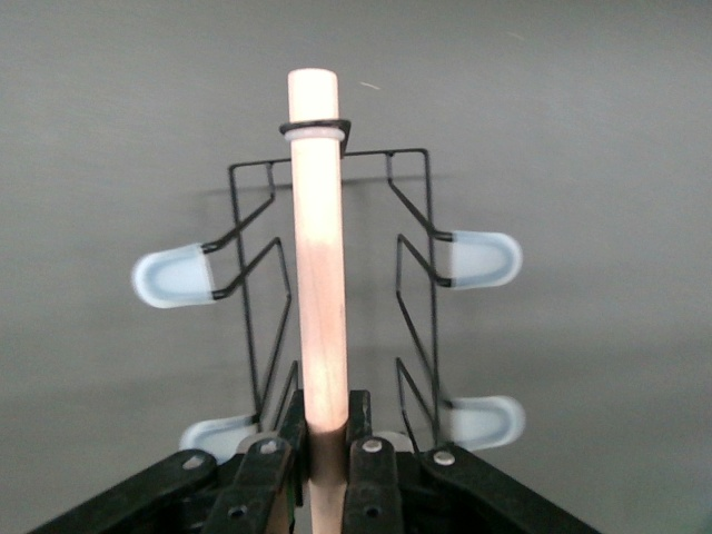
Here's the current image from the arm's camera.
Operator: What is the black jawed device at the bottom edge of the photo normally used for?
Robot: Grasping and holding objects
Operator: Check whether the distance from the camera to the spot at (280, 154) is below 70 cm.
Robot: Yep.
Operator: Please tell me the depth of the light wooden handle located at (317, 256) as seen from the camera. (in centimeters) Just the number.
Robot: 12.5
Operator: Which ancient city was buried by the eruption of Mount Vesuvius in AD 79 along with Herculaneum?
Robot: Pompeii
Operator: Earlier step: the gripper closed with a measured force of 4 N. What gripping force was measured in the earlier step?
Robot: 4 N
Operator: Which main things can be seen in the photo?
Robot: Black gripper, wooden rod, black wire frame with whitish tips, grey surface
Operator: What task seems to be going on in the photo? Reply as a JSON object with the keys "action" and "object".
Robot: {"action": "gripping", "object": "wooden rod"}
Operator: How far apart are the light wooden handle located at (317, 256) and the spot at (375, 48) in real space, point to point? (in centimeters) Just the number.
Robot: 28.4
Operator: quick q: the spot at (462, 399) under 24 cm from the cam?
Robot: Nope.
